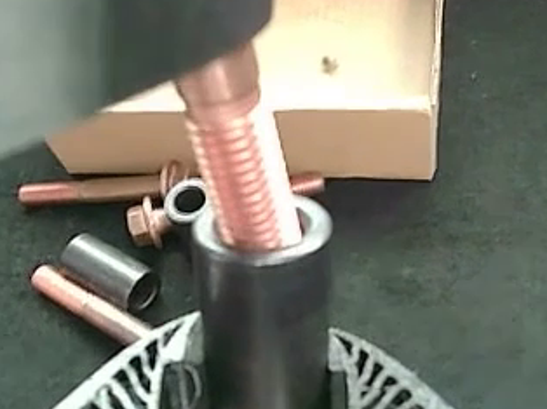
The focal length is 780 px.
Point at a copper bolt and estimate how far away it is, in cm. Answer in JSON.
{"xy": [124, 188], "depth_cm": 30.9}
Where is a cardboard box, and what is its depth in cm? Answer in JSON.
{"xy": [349, 49], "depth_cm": 35.0}
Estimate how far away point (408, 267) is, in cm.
28.2
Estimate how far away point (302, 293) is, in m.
0.113
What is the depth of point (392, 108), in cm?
26.8
